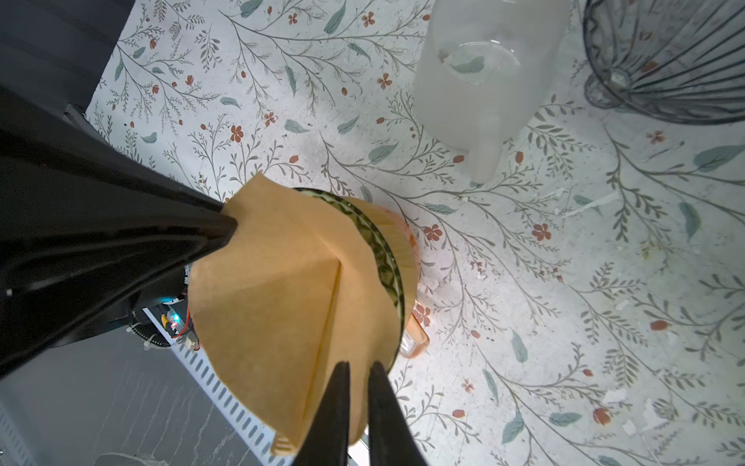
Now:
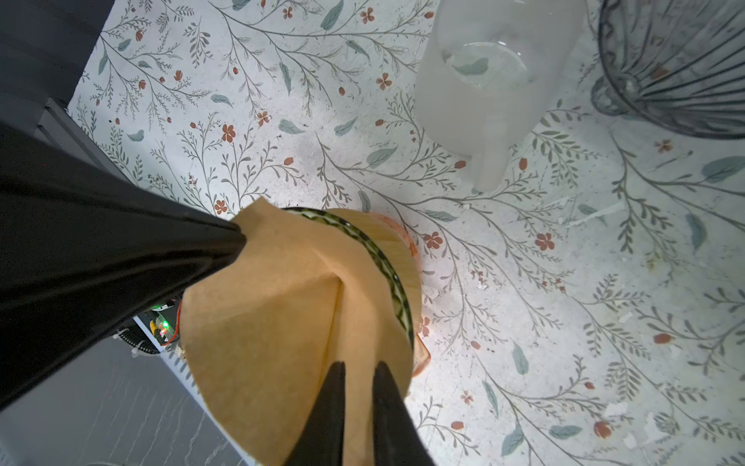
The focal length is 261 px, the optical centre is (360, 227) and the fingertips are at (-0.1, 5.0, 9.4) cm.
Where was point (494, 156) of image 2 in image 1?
[488, 148]
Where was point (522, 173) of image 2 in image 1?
[518, 166]
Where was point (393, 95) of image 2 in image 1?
[393, 94]
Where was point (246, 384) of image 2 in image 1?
[249, 351]
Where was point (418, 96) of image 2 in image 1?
[417, 94]
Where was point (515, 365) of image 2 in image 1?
[514, 353]
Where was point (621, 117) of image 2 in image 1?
[613, 110]
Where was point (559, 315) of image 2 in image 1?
[556, 304]
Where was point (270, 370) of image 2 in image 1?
[272, 340]
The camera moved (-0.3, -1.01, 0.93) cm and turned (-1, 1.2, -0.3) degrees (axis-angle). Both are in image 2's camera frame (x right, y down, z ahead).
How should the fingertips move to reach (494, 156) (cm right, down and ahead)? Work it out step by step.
In image 1: (488, 148)
Lens distortion: small, but non-square pixels can throw off triangulation
Depth ~ 16.3 cm
Right of the camera ~ 8.4 cm
Down from the camera ~ -4.1 cm
Offset = (right, down, depth) - fingertips = (8.4, -4.1, 16.3) - (-0.1, 5.0, 9.4) = (8.5, -9.1, 6.9) cm
Would closing now pinch that exact spot? no
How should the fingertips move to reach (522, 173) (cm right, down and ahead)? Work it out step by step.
In image 1: (518, 166)
Lens distortion: small
Corrected for the turn = (518, 166) rotated by (1, -1.2, 0.3) degrees = (512, 163)
Parallax in x = 512 - 522 = -10 px
Pixels from centre = 512 - 360 = 152 px
Depth = (focal length * move right - pixels from centre * move ahead) / parallax = (261 * (-0.3) - 152 * 0.93) / (-10) = (-78.3 - 141.36) / (-10) = -219.66 / (-10) = 22.0 cm
Right of the camera ~ 13.7 cm
Down from the camera ~ -4.2 cm
Offset = (right, down, depth) - fingertips = (13.7, -4.2, 22.0) - (-0.1, 5.0, 9.4) = (13.8, -9.2, 12.6) cm
Would closing now pinch that exact spot? no
